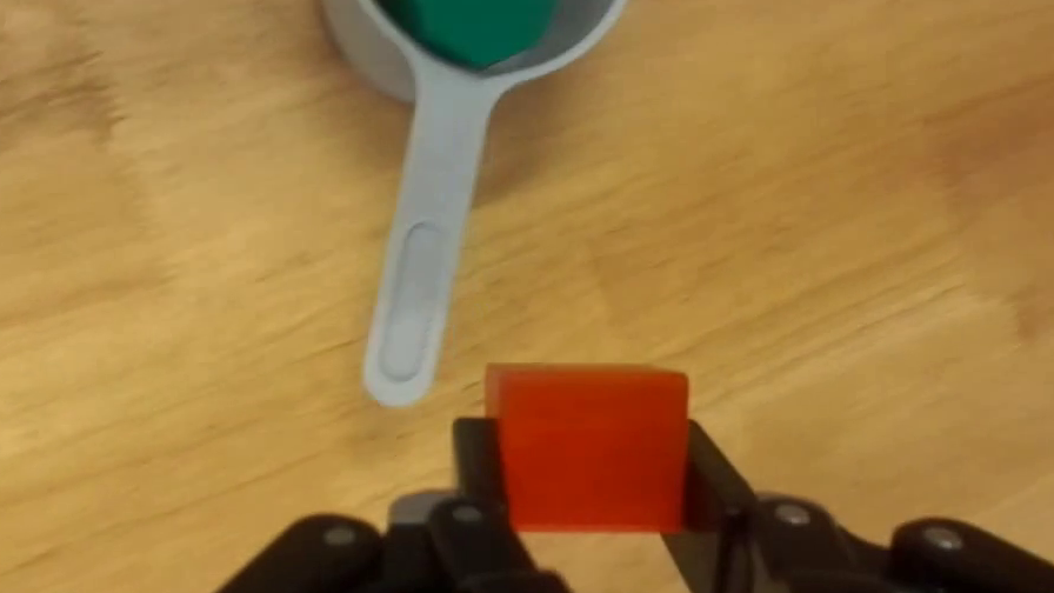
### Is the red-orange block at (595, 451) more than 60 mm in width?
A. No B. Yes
A

